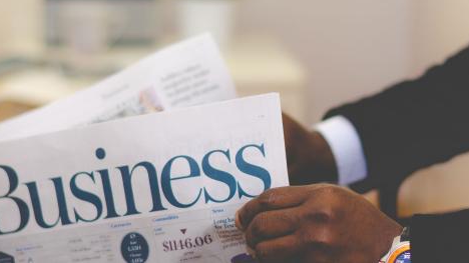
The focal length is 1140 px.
| greater camera distance (the white shirt cuff seen at (345, 148), the white plant pot seen at (206, 15)) | the white plant pot |
| the spot at pixel (259, 146) camera distance | 3.9 ft |
| real distance the spot at pixel (91, 192) to the white shirt cuff seen at (345, 148) | 1.4 ft |
| the spot at pixel (91, 192) depth from viewpoint | 4.0 ft |
| range the spot at pixel (259, 146) to the white plant pot seen at (206, 15) | 4.2 ft |
| measured distance the spot at pixel (282, 202) to the spot at pixel (216, 160) | 0.3 ft |
| camera range to the spot at pixel (282, 202) | 3.8 ft |
| distance camera to the spot at pixel (216, 160) | 4.0 ft |
